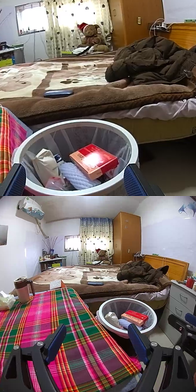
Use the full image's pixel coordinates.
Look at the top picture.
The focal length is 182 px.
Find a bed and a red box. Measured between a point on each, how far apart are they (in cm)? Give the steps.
Bed: at (77, 97), depth ≈ 74.8 cm
Red box: at (94, 160), depth ≈ 33.3 cm
Gap in the image plane ≈ 17.6 cm
Depth gap = 74.8 − 33.3 = 41.5 cm
Straight-line distance = √(gap in the image plane² + depth gap²) = √(17.6² + 41.5²) = 45.1 cm
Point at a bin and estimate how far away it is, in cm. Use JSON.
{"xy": [29, 144], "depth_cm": 39.4}
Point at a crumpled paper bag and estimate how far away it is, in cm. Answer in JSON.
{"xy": [44, 161], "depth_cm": 35.9}
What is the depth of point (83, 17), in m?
2.43
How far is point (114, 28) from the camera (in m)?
2.29
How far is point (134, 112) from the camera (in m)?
0.72
